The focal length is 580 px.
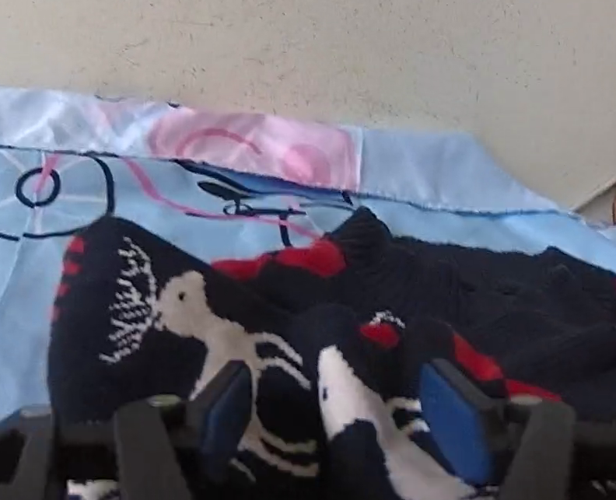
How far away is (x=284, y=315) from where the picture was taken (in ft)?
0.68

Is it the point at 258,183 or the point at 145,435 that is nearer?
the point at 145,435

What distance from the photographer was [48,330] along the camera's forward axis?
0.19 metres

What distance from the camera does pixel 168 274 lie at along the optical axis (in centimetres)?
17.5

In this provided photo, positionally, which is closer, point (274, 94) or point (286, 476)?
point (286, 476)

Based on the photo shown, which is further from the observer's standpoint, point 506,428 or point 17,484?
point 506,428

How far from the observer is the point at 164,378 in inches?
6.04

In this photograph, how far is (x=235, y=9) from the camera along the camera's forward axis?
1.011ft

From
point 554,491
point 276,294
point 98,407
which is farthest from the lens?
point 276,294

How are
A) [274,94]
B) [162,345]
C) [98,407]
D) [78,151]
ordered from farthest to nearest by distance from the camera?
[274,94]
[78,151]
[162,345]
[98,407]

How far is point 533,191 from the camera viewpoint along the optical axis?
0.38 metres

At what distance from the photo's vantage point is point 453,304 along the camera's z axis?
24.6 centimetres

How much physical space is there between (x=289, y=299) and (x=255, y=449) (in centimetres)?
7.8

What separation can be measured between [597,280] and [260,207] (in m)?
0.18

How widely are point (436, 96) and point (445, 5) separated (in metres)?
0.06

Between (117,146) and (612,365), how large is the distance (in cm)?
26.1

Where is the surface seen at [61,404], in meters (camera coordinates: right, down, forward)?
(-0.063, 0.039, 0.135)

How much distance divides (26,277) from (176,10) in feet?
0.59

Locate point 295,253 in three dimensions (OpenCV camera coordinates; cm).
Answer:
(-0.5, 0.2, 23.8)

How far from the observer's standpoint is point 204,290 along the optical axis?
0.599ft

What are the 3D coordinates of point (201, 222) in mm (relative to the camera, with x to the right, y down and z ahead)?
(-49, -13, 267)

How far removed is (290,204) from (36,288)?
0.461 feet

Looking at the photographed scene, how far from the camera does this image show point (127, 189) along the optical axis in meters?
0.27
